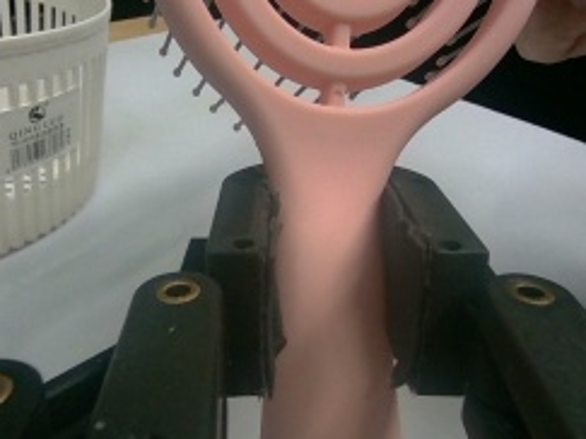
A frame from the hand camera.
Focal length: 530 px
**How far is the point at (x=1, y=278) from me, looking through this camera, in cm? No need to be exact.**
22 cm

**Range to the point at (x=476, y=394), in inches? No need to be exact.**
3 in

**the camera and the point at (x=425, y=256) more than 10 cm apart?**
nope

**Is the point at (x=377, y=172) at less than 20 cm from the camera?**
yep

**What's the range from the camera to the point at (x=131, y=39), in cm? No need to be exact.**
51 cm

